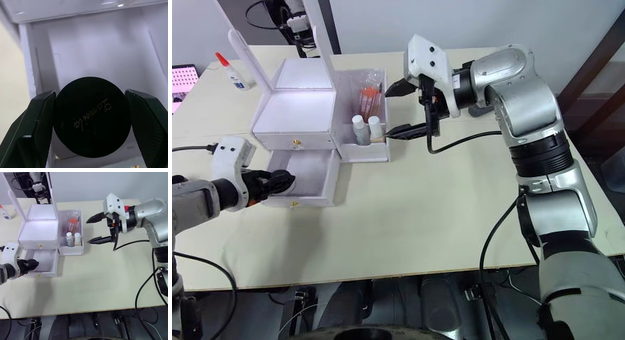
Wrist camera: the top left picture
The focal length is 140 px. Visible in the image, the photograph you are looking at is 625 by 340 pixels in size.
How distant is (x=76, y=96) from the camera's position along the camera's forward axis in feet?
0.28

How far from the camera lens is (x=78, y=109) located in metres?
0.09

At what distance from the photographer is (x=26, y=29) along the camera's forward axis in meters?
0.11

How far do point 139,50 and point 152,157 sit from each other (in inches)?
4.77

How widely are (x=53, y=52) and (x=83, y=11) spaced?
57 mm

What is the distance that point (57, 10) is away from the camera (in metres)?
0.10

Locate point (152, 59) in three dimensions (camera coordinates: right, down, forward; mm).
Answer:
(75, -27, 155)

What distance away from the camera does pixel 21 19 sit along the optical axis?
0.10 meters

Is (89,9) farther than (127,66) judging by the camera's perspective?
No

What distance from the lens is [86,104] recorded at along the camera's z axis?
85mm

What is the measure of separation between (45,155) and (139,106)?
0.182ft

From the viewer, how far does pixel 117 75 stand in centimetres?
15.0

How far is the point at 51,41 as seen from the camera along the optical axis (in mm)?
147

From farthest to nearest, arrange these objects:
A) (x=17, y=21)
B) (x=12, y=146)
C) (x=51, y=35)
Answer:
(x=51, y=35), (x=17, y=21), (x=12, y=146)

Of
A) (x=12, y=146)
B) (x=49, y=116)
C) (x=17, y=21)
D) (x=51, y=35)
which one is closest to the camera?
(x=12, y=146)

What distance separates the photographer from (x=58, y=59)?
0.15m

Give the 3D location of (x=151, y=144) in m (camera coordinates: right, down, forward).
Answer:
(0.031, 0.028, 0.064)

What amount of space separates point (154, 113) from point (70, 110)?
0.150 ft

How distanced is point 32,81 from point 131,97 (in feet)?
0.25

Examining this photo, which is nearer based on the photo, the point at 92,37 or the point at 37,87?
the point at 37,87

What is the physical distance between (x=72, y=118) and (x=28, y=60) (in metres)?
0.06

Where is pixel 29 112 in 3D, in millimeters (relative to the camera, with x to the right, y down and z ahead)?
(-26, 13, 64)

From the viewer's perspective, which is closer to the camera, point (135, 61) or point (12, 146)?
point (12, 146)
